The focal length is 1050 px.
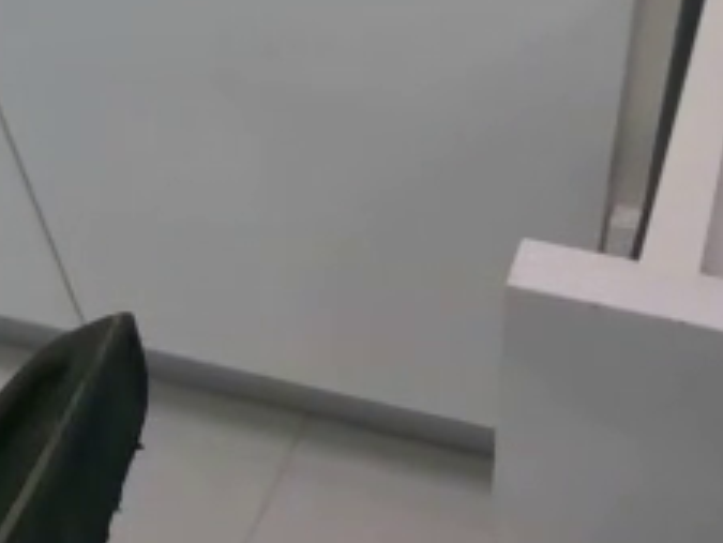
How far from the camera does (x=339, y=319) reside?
0.73 metres

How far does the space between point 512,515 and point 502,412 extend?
49 millimetres

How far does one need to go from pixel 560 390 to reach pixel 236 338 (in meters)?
0.54

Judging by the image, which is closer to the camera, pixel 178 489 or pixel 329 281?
pixel 329 281

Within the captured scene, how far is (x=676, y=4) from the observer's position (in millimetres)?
507

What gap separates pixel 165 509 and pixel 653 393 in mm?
686

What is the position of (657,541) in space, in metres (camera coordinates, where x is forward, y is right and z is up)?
(0.300, 0.087, -0.080)

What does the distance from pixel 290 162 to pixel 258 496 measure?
34.4cm

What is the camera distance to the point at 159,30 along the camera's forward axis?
0.62 m

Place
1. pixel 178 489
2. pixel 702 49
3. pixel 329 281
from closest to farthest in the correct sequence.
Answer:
pixel 702 49
pixel 329 281
pixel 178 489

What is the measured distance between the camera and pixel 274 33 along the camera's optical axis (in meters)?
0.59

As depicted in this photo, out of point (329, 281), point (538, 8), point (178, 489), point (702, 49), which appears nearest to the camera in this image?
point (702, 49)

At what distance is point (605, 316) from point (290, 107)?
0.40 metres

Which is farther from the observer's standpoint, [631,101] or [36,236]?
[36,236]

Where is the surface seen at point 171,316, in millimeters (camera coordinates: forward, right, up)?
(796, -140, -35)

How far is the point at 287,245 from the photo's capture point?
2.301 ft

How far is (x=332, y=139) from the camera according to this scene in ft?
2.06

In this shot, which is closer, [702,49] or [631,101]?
[702,49]

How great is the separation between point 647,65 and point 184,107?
27.5 cm

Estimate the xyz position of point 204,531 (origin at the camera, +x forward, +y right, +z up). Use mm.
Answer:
(860, -130, -214)

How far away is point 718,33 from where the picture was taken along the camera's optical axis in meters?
0.40

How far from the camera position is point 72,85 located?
0.67m

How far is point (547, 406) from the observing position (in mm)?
273
